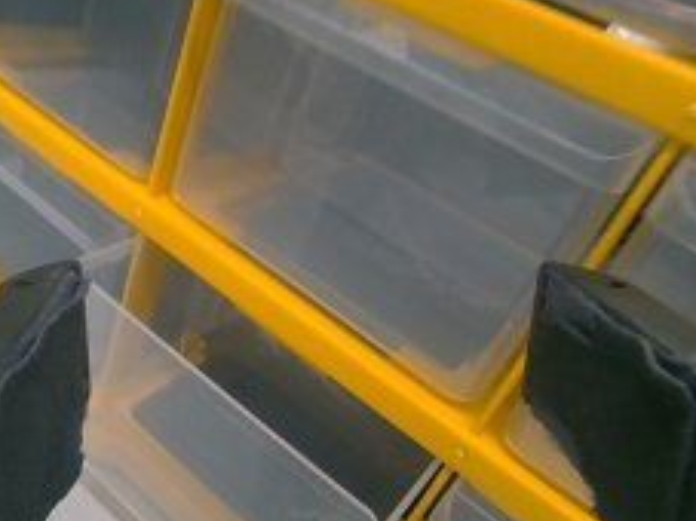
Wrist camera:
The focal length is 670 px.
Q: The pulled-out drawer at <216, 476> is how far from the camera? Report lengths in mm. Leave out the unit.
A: 182
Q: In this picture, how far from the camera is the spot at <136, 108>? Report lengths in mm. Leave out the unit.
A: 207
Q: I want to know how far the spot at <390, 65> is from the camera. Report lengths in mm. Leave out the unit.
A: 155
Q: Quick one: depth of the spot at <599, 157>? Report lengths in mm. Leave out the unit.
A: 141
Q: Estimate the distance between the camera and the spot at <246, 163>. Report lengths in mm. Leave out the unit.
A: 193
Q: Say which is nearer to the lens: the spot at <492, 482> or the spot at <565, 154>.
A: spot at <565, 154>
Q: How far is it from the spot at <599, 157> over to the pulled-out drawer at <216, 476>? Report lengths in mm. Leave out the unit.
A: 125
